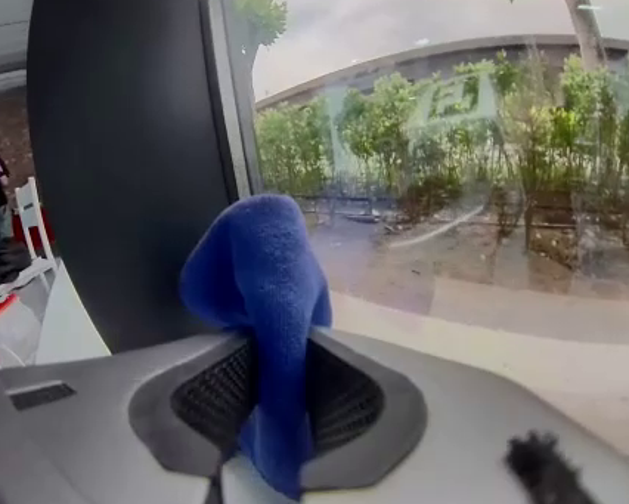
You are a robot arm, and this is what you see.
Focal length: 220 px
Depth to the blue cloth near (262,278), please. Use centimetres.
approximately 9.6 centimetres
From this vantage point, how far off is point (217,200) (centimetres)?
approximately 15.6 centimetres
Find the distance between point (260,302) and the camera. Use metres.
approximately 0.095 metres
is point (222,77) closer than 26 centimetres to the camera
yes
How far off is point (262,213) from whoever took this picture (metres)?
approximately 0.100 metres
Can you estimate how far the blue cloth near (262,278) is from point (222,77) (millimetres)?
approximately 148 millimetres
